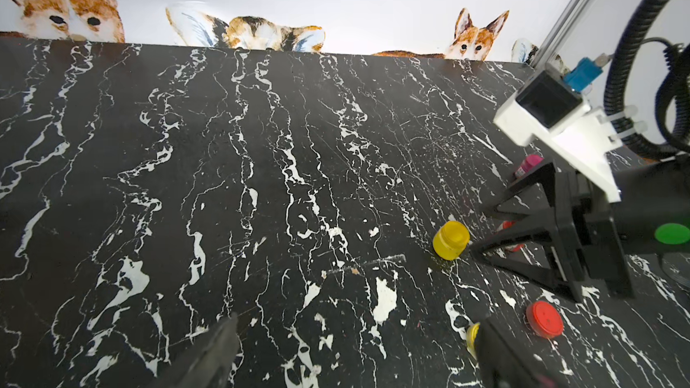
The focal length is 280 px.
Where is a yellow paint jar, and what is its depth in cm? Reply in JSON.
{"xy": [452, 240], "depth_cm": 30.1}
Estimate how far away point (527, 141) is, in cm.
19.1
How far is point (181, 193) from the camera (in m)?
0.30
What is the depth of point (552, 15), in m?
0.73
